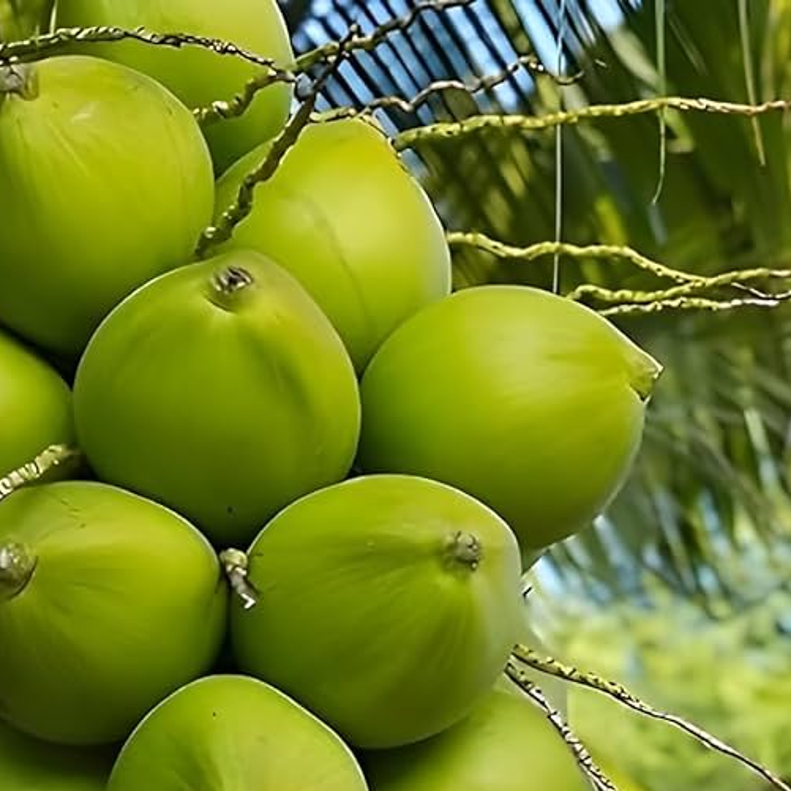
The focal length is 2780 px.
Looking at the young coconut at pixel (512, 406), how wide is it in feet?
0.6 feet.
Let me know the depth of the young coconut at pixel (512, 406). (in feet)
6.0 feet.
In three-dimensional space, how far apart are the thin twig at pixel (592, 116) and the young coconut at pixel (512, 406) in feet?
1.0 feet.
